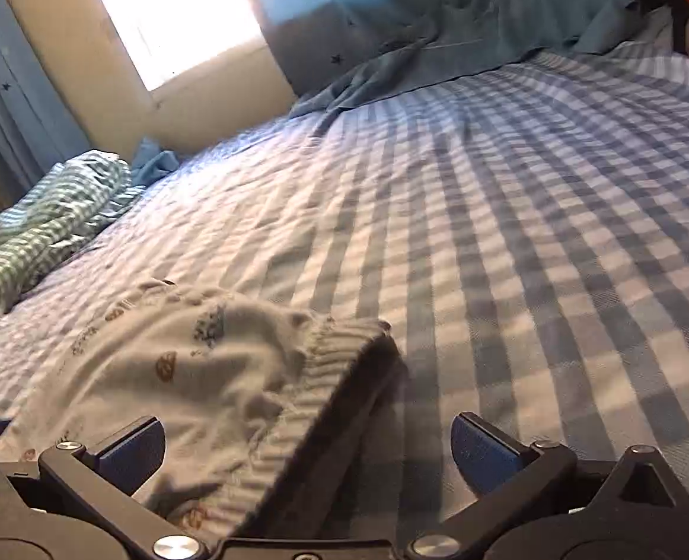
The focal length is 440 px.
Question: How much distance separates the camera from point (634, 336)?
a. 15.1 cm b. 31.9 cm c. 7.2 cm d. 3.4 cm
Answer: a

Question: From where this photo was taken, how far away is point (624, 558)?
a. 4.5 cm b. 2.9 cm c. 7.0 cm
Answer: a

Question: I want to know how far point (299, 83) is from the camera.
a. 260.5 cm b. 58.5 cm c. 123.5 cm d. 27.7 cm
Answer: c

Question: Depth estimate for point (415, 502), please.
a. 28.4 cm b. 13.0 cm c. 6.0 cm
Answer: b

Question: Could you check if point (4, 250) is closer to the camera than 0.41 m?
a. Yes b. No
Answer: b

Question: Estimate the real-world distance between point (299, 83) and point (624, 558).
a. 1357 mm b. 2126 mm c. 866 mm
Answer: a

